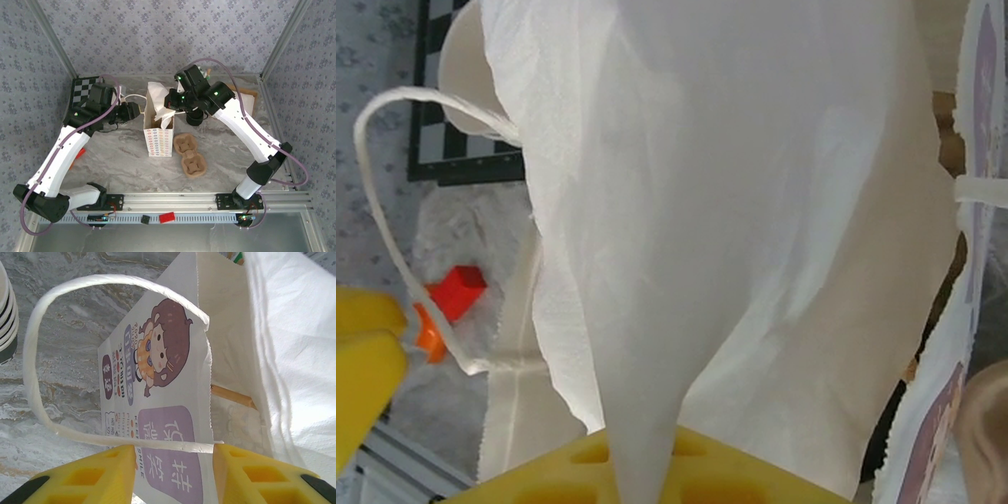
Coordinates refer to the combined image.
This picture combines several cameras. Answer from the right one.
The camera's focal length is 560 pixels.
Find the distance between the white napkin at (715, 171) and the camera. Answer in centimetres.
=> 9.6 cm
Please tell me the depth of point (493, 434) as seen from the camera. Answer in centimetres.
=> 18.3 cm
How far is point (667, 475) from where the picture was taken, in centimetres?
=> 7.3 cm
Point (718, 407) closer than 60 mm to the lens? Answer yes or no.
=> no
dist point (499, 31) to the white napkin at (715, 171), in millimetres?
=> 62 mm
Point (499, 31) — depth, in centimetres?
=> 11.9 cm
